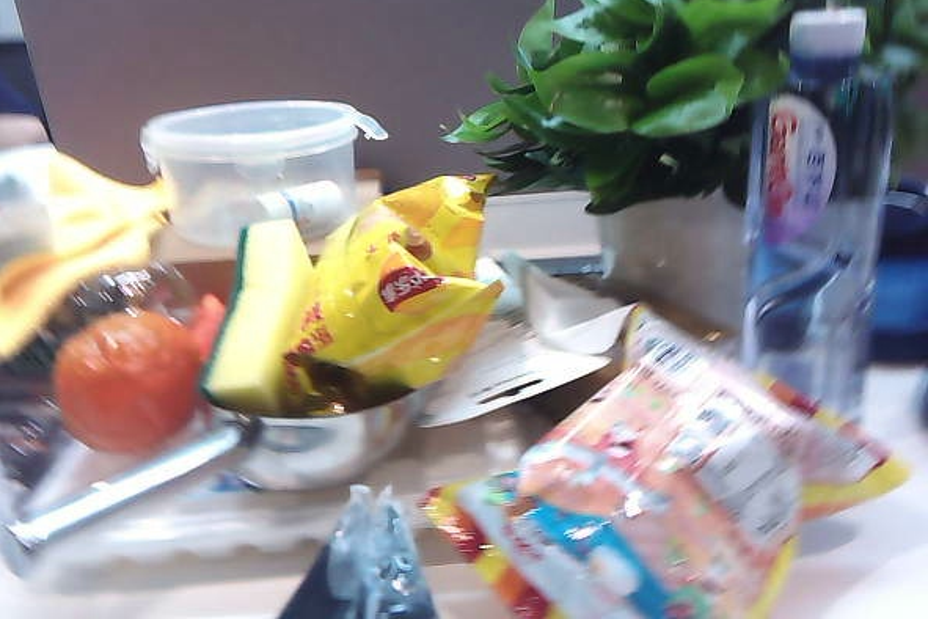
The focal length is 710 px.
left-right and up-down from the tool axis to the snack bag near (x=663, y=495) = Right 9.3 cm and down 14.3 cm.
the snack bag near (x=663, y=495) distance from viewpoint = 27.2 cm.
